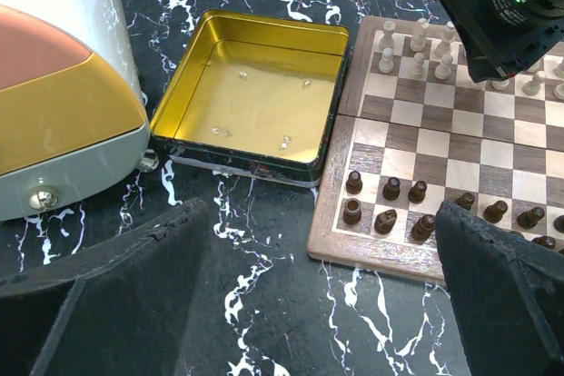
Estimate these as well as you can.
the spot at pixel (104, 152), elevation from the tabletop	8.2 cm
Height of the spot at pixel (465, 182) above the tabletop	2.4 cm
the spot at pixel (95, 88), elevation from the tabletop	14.9 cm
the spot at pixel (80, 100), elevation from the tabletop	14.3 cm
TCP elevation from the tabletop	22.7 cm
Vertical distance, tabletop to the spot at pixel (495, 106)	2.4 cm
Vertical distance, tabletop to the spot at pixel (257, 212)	0.0 cm
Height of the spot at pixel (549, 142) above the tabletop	2.4 cm
